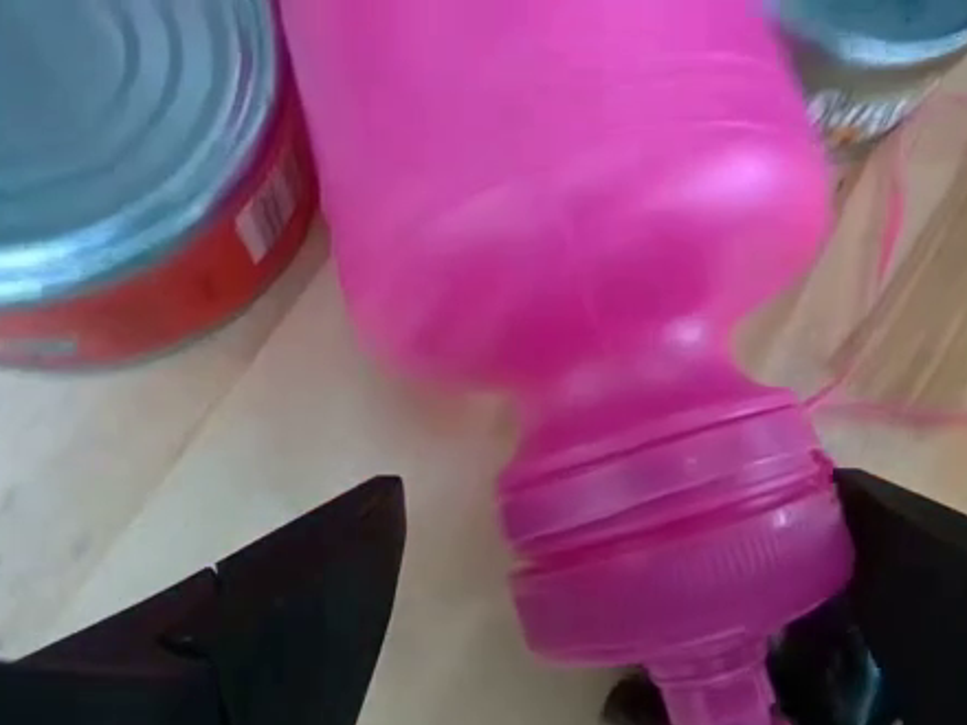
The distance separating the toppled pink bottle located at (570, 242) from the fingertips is 4 centimetres.
